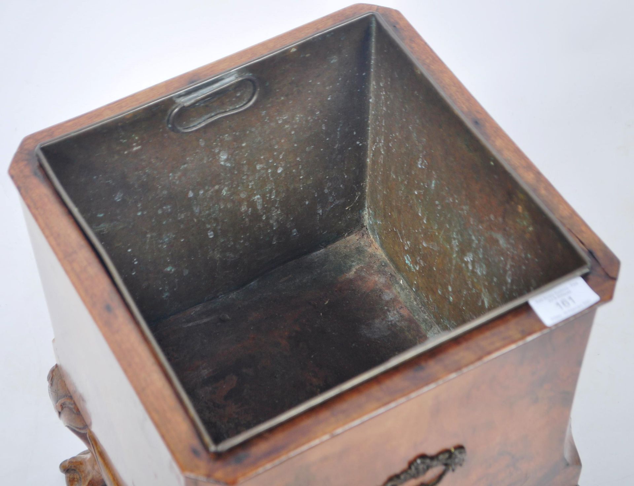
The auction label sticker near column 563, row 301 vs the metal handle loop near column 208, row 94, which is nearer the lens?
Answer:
The auction label sticker
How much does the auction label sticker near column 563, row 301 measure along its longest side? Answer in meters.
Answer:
0.046 m
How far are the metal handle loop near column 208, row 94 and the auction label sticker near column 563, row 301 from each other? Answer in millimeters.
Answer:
373 mm
